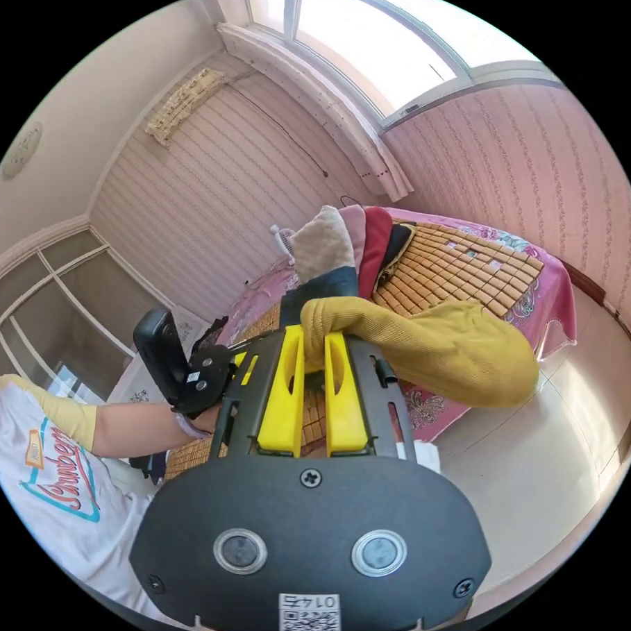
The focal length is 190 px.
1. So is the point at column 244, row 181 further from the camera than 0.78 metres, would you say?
Yes.
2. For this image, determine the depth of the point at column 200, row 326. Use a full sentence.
The estimated depth of the point at column 200, row 326 from the camera is 2.46 metres.
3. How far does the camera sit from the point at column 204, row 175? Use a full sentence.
The distance from the camera to the point at column 204, row 175 is 1.57 metres.
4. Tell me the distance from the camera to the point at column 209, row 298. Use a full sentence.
The range from the camera to the point at column 209, row 298 is 2.43 metres.
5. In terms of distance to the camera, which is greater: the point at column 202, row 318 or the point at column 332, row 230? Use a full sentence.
Ranking the point at column 202, row 318 and the point at column 332, row 230 by depth, the farther comes out as the point at column 202, row 318.
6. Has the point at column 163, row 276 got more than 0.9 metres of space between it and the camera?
Yes.
